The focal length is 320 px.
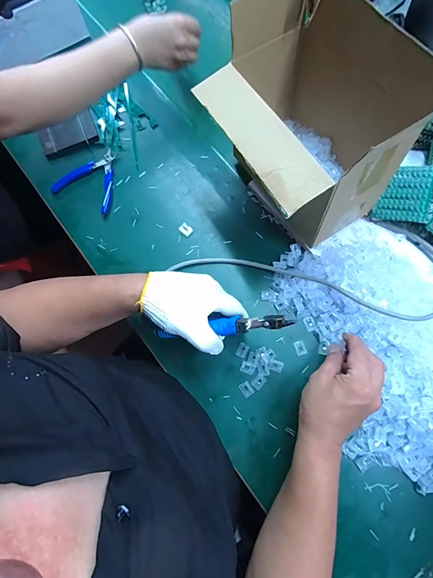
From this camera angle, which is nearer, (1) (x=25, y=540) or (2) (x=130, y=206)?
(1) (x=25, y=540)

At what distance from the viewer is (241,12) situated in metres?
0.380

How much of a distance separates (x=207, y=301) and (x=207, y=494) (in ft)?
0.712

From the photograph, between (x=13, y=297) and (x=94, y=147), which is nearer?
(x=13, y=297)

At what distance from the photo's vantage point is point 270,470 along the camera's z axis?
433mm

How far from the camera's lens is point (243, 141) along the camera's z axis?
0.385 meters

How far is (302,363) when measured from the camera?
0.474 m

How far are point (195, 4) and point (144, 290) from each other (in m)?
0.699

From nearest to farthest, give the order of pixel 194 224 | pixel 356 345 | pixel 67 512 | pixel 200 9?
pixel 67 512 → pixel 356 345 → pixel 194 224 → pixel 200 9

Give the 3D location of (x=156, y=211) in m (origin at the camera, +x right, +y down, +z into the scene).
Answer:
(-0.102, -0.134, 0.555)

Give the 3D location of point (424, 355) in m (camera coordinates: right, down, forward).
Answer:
(0.284, 0.091, 0.421)

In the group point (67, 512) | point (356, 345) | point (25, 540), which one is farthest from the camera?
point (356, 345)

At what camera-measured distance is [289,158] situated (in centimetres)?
36.7

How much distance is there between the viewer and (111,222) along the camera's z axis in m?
0.549

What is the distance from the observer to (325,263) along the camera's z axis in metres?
0.490

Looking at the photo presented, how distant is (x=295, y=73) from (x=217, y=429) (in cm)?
54.9

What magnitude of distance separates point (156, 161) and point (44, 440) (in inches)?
19.24

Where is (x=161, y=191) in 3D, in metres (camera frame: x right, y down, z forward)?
(-0.097, -0.171, 0.569)

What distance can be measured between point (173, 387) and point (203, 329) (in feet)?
0.362

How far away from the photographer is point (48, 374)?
0.284 metres

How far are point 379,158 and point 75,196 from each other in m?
0.478

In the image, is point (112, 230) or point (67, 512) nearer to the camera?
point (67, 512)

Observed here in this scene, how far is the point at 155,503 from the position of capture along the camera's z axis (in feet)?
0.869
